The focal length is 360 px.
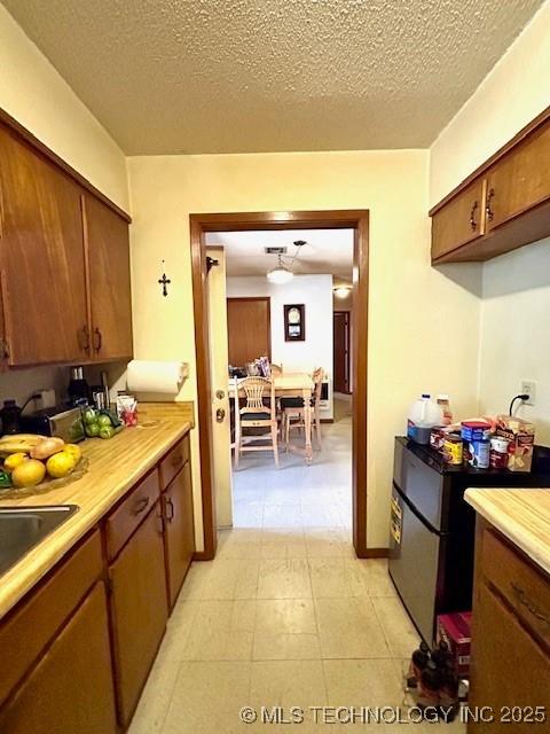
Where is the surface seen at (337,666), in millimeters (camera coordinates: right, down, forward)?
(254, 1221, 1450)

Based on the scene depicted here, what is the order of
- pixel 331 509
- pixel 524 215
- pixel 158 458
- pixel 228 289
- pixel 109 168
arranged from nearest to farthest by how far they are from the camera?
pixel 524 215
pixel 158 458
pixel 109 168
pixel 331 509
pixel 228 289

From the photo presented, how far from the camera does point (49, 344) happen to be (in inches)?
50.3

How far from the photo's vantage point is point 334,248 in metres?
3.89

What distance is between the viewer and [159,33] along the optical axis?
1195 mm

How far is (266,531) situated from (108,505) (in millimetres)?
1679

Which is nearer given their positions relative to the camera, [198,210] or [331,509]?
[198,210]

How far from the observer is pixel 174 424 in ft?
6.47

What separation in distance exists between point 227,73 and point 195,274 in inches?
36.2

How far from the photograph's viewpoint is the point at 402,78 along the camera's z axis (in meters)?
1.41

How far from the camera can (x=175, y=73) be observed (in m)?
1.37

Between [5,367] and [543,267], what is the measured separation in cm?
204

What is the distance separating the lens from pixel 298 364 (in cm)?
560

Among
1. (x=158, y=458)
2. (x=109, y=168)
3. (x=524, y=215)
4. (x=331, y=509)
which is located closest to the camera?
(x=524, y=215)

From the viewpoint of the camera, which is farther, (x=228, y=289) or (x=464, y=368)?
(x=228, y=289)

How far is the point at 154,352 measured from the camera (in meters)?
2.05

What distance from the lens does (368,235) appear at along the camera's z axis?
1.97 m

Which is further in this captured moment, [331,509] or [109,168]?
[331,509]

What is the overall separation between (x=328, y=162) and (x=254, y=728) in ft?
8.22

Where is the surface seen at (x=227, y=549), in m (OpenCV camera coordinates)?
(-0.30, 1.17, 2.27)

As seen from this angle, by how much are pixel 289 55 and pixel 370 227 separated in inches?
36.0

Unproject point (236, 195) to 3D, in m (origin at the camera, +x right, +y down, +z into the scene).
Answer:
(-0.21, -0.95, 1.98)

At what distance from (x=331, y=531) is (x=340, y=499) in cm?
53
